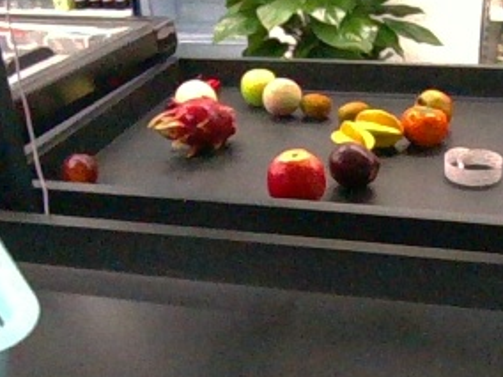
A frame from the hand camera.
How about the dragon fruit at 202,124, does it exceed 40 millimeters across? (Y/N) Y
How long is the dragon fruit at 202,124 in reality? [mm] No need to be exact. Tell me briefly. 134 millimeters.
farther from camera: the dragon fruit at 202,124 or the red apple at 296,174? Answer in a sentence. The dragon fruit is more distant.
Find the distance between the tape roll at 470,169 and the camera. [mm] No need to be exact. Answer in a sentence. That's 1184 millimeters.
